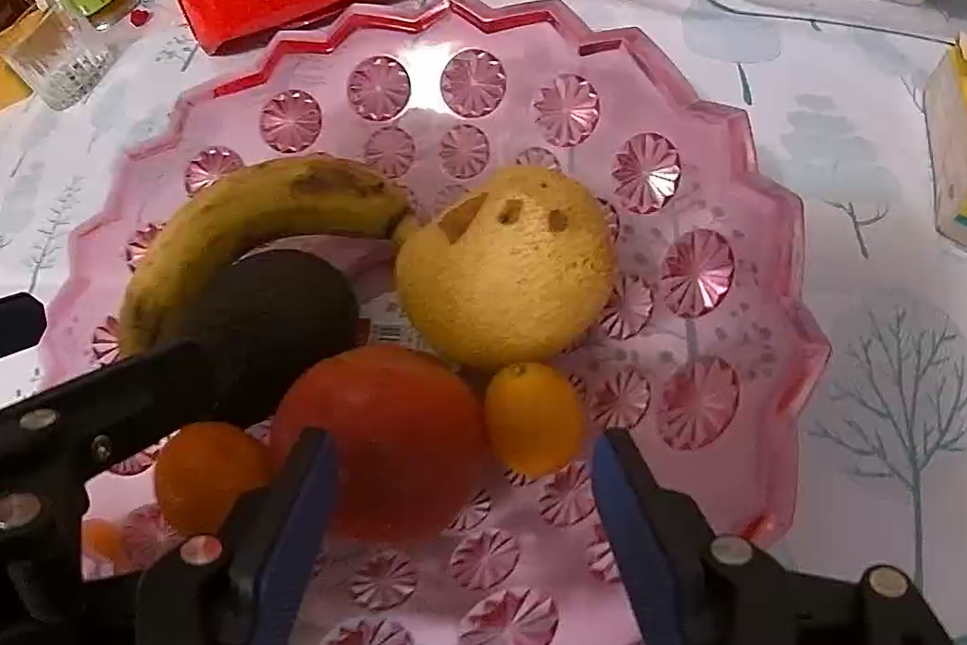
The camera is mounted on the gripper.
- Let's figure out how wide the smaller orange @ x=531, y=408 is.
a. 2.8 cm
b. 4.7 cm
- a.
